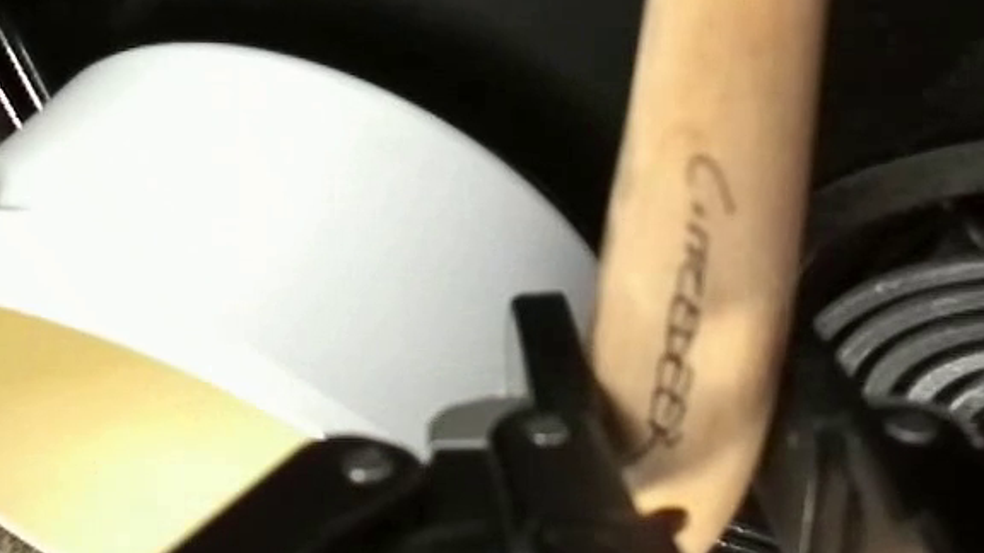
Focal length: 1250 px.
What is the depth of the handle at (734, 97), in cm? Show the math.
Physical span ≈ 2.1 cm
Edges: (632, 84), (815, 108)
Span in the image = √((815 − 632)² + (108 − 84)²) = 185 px
Depth = focal length × physical span ÷ span in the image = 1250 × 2.1 ÷ 185 = 14.2 cm
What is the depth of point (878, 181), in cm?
32.3
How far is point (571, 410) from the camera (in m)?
0.14
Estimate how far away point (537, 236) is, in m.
0.35
